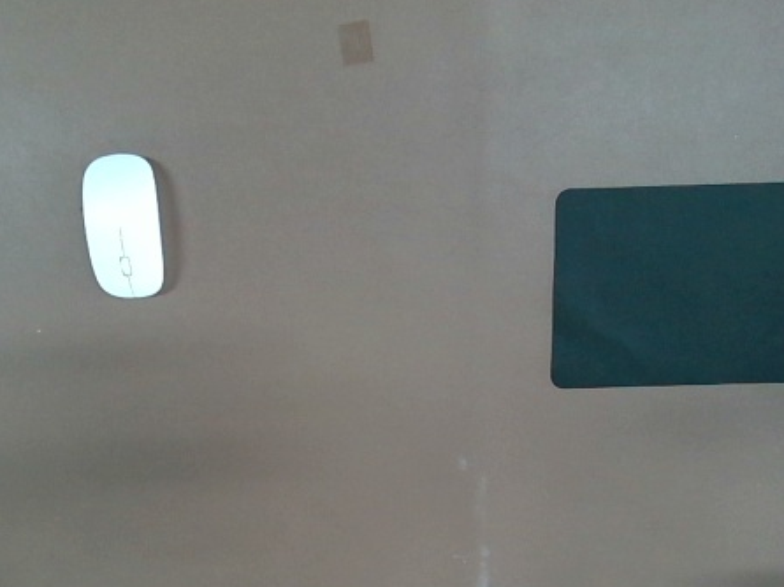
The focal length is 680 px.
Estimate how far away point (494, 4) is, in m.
0.505
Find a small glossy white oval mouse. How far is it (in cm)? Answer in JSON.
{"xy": [118, 185], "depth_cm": 53.5}
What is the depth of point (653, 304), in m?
0.555
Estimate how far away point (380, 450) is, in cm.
58.9
